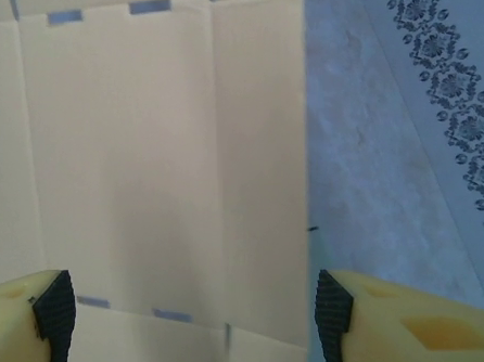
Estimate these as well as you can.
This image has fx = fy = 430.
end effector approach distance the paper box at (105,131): 4.3 in
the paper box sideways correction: 1.6 in left
